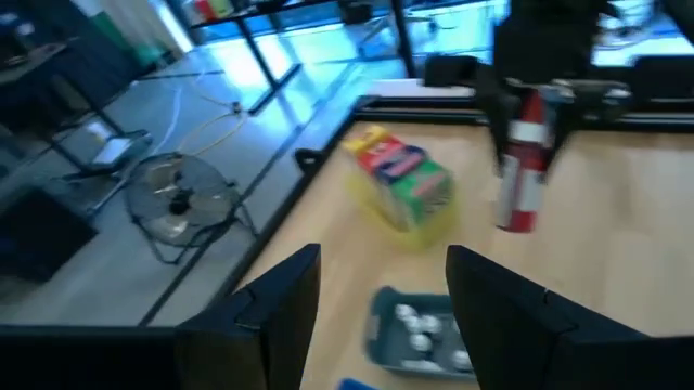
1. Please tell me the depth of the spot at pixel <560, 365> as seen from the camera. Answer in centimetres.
5.7 cm
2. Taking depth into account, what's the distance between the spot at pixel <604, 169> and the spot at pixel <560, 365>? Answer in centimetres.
61.2 cm
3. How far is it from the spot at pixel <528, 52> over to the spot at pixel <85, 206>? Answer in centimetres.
343.9 cm
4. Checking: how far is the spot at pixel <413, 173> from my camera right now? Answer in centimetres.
49.0 cm
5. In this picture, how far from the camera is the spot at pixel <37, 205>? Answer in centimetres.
224.3 cm
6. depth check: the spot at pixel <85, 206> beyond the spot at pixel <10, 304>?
Yes
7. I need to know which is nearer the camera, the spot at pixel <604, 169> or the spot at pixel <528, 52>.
The spot at pixel <528, 52>
